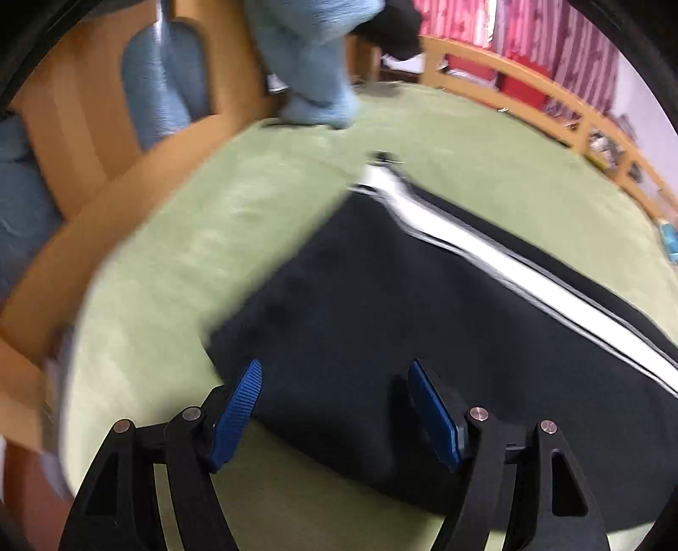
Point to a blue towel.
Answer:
(314, 55)

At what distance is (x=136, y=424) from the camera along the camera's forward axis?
0.113 meters

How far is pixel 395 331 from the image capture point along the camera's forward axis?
15.2 centimetres

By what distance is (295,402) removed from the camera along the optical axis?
0.422ft

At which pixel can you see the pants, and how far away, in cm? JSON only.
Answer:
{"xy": [381, 318], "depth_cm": 15.8}

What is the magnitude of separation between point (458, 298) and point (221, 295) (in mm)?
167

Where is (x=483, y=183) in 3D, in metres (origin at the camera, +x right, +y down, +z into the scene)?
(0.226, -0.169, 0.323)

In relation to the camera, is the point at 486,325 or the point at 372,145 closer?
the point at 486,325

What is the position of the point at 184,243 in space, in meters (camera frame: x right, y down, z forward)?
(-0.136, -0.046, 0.204)

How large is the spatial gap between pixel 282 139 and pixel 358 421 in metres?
0.387

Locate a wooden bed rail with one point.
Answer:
(508,80)

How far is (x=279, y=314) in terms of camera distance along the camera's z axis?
16.1 cm

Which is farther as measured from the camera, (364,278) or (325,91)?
(325,91)

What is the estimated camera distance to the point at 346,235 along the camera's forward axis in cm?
19.9

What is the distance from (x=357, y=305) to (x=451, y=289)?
0.221 ft

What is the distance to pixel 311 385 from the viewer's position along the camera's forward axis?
0.133 metres

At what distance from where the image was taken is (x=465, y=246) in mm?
190

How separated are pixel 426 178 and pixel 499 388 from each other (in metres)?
0.280

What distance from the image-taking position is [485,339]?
146 mm

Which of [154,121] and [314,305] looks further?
[154,121]
